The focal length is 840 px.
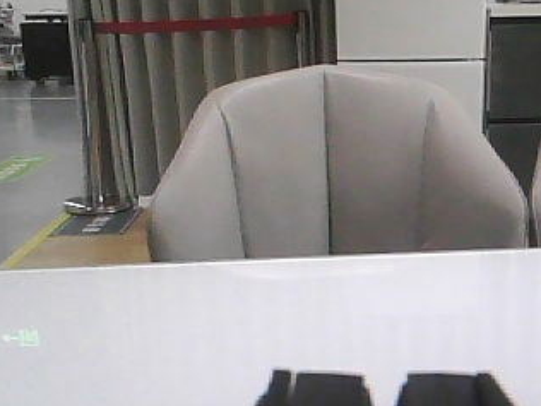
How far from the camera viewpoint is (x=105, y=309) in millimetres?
802

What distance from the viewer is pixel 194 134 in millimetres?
1107

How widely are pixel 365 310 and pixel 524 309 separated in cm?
14.3

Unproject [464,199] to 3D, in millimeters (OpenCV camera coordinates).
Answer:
(249, -5, 1064)

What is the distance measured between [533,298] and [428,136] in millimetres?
411

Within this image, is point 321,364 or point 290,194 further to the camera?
point 290,194

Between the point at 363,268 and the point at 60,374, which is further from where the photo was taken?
the point at 363,268

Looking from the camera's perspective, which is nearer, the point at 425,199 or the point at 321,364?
the point at 321,364

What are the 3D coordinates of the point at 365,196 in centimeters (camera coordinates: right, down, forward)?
(12.8, -1.0, 113.9)

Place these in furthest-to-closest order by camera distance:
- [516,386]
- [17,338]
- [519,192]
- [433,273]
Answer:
[519,192] → [433,273] → [17,338] → [516,386]

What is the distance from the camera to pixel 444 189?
1.089m

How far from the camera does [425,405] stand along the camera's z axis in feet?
0.339

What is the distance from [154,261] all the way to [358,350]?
429 millimetres

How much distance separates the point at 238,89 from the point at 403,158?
23.9 centimetres

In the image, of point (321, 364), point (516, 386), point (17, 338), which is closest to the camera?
point (516, 386)

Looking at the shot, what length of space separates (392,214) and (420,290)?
0.342m

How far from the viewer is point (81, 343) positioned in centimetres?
72.2

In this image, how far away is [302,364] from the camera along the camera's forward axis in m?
0.649

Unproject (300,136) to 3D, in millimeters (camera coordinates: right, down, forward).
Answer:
(41, -90, 1151)

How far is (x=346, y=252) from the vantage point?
3.761ft

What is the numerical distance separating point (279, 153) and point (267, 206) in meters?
0.074

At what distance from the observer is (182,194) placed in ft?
3.426

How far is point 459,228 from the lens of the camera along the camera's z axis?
3.513ft
